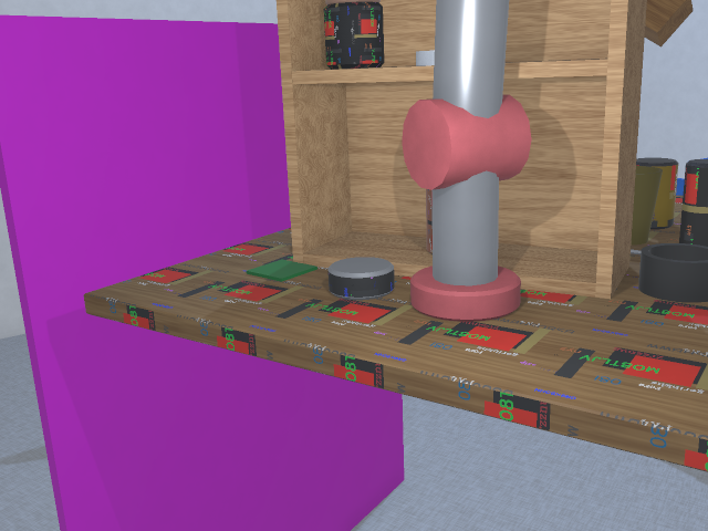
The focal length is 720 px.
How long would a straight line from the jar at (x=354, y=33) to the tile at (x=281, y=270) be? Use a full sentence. Going straight from the jar at (x=354, y=33) to the tile at (x=281, y=270) covers 341 millimeters.
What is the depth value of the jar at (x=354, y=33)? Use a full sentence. The jar at (x=354, y=33) appears at a camera distance of 968 millimeters.
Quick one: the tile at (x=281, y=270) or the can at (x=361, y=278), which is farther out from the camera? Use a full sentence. Looking at the can at (x=361, y=278) and the tile at (x=281, y=270), the one further back is the tile.
